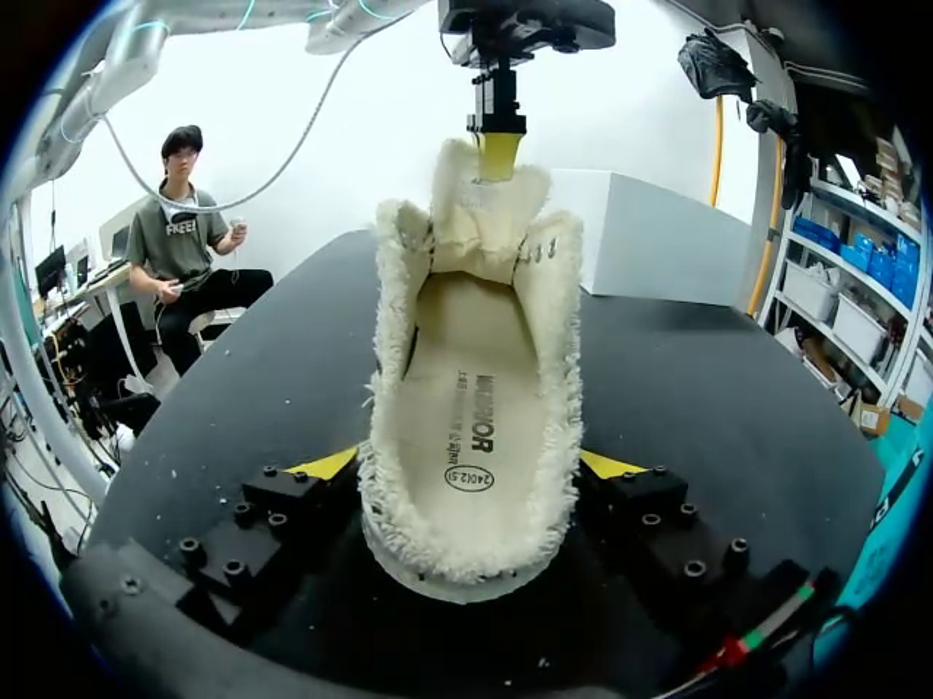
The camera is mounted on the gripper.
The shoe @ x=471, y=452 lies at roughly 11.0 cm from the camera.
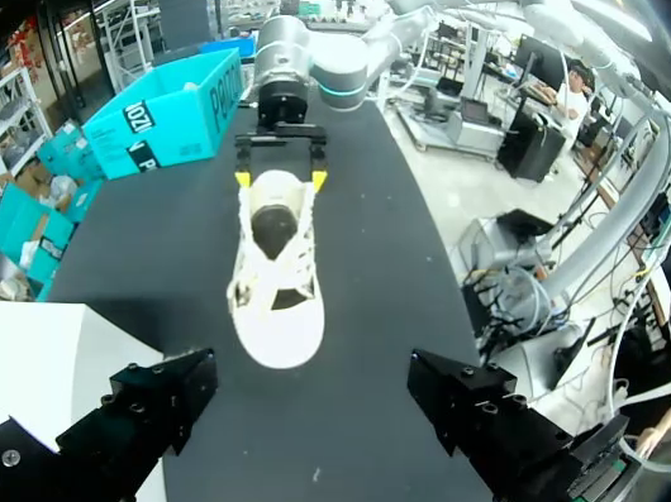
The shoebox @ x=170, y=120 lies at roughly 39.0 cm from the camera.
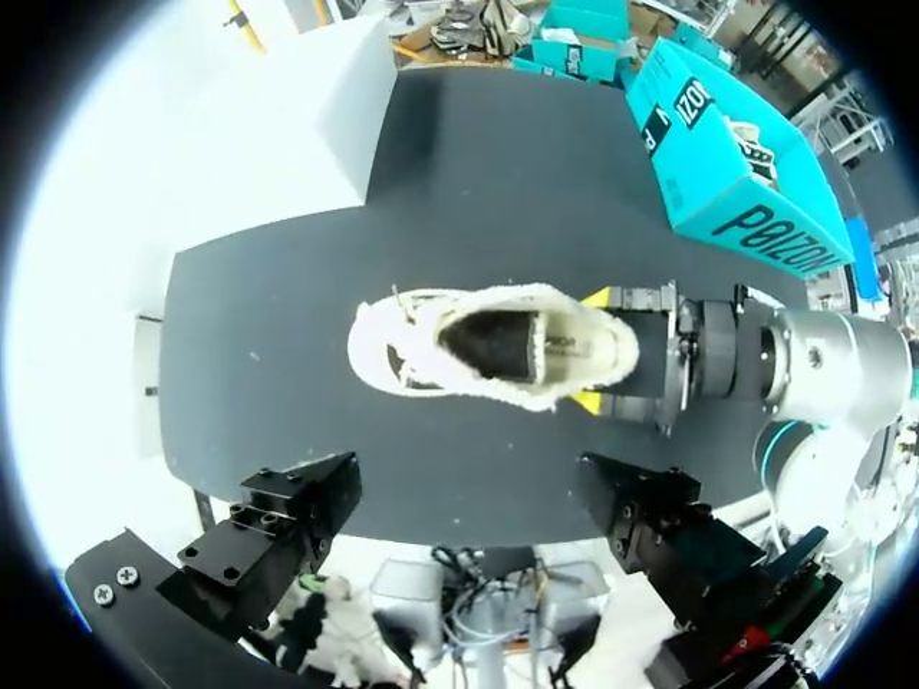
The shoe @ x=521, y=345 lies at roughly 22.5 cm from the camera.
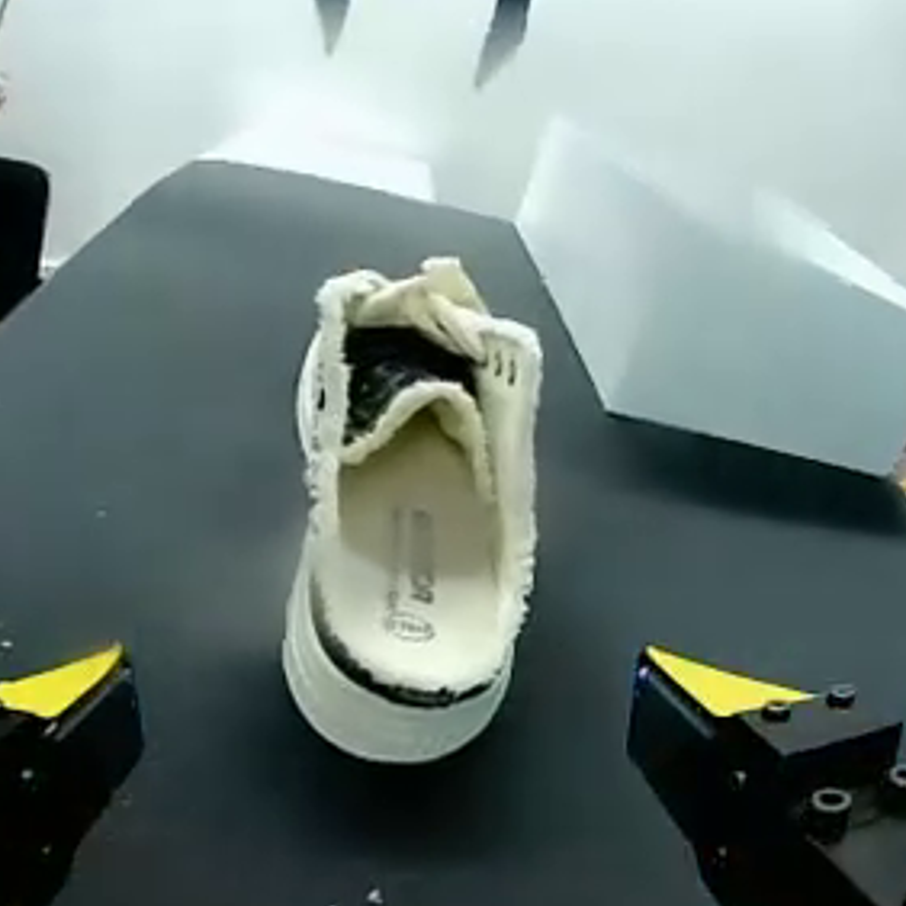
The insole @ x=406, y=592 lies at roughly 22.7 cm from the camera.
